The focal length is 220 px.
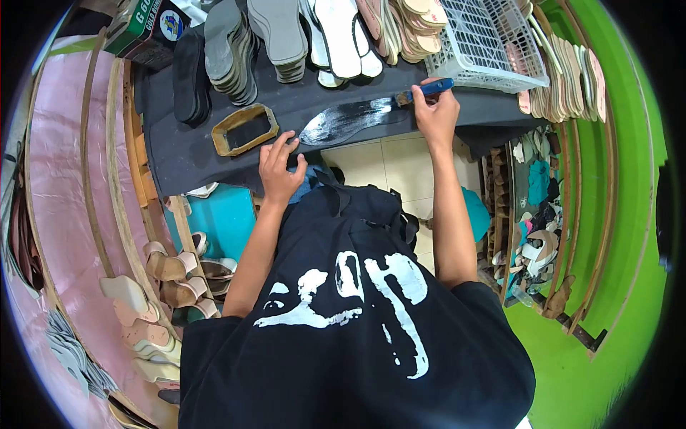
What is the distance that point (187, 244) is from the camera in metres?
0.526

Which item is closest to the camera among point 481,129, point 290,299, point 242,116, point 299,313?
point 299,313

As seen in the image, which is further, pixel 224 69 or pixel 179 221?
pixel 179 221

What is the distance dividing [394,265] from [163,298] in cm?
61.5

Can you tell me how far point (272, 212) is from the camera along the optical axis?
1.488ft

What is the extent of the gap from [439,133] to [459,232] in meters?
0.177

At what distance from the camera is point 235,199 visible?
2.408 feet

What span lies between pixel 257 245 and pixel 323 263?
175 millimetres

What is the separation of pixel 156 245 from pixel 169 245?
15.08 inches

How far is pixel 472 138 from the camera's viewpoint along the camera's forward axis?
1031 millimetres

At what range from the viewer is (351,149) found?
1.245 m

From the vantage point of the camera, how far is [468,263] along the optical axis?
334mm

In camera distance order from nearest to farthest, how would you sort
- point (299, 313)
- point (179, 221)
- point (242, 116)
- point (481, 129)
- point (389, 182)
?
point (299, 313)
point (242, 116)
point (179, 221)
point (481, 129)
point (389, 182)

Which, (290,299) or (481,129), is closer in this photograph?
(290,299)

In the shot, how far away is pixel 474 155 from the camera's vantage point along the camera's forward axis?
1.134 metres

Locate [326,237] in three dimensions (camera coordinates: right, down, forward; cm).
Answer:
(-1.6, 3.5, 35.4)

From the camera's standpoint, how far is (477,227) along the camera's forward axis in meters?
1.083

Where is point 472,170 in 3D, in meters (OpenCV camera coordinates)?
(0.946, -0.313, 1.311)

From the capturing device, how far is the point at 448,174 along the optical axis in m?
0.347

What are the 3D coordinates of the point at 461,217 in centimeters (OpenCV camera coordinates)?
(22.1, 0.3, 34.8)

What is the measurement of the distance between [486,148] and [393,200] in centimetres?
92.3

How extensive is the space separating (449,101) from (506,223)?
107.2 centimetres

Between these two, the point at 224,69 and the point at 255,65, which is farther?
the point at 255,65
